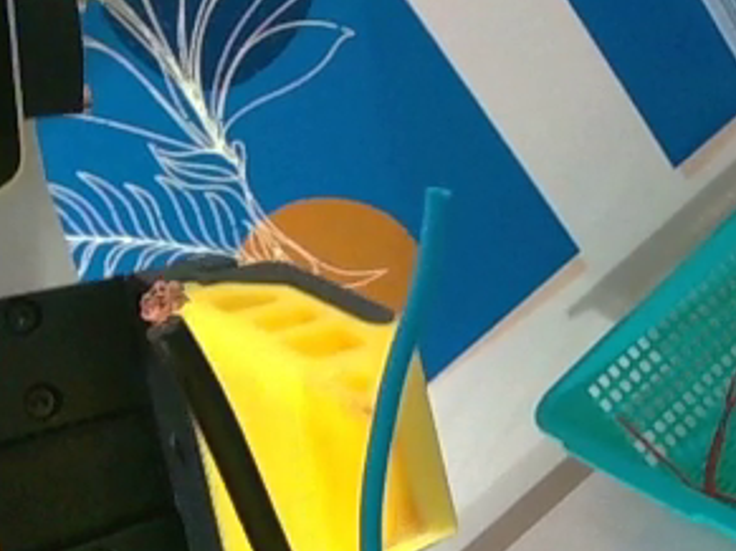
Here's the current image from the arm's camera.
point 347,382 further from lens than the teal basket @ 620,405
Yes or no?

no

